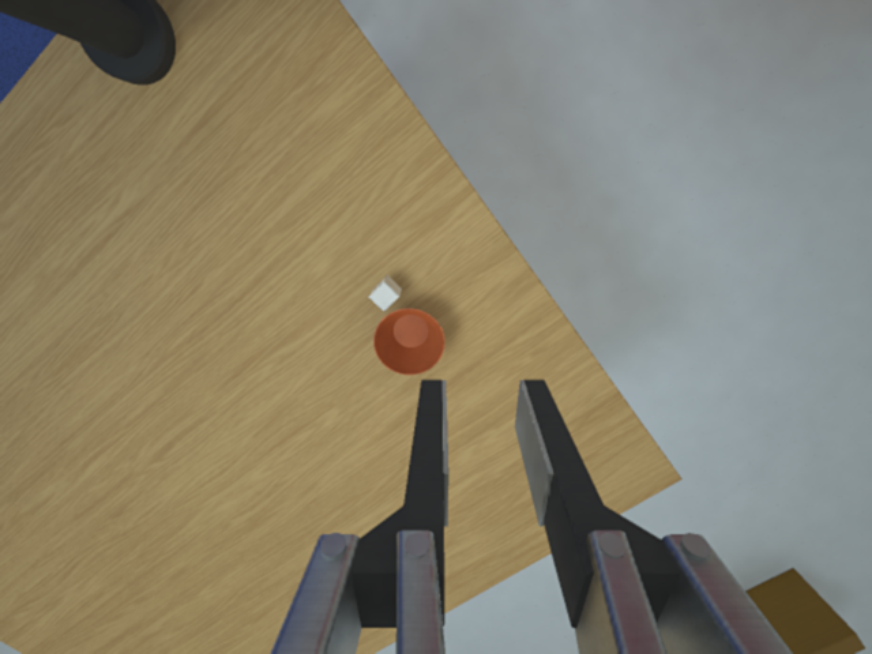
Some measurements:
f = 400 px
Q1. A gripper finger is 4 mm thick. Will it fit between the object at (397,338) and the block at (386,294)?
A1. Yes.

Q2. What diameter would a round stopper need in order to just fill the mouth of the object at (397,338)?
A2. Approximately 86 mm.

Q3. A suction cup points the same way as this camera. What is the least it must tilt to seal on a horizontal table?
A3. Approximately 19 deg.

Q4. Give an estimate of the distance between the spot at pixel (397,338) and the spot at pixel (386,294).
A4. Approximately 80 mm.

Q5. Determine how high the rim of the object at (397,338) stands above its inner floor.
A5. Approximately 41 mm.

